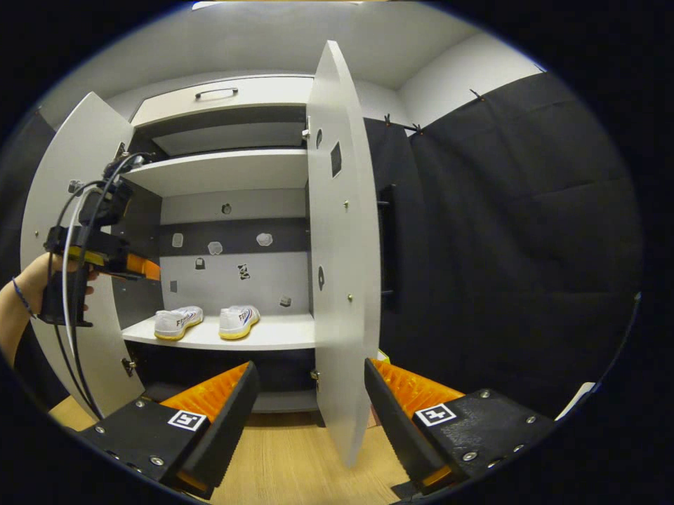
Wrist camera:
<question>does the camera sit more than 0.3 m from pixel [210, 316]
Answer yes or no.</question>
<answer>yes</answer>
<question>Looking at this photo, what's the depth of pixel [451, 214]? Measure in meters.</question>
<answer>0.931</answer>
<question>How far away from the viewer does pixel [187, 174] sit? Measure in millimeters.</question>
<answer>448</answer>
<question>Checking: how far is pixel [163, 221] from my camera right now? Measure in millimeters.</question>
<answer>567</answer>
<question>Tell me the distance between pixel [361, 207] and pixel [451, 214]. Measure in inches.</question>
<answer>36.6</answer>
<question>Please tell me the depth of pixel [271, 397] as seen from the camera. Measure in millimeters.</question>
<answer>428</answer>
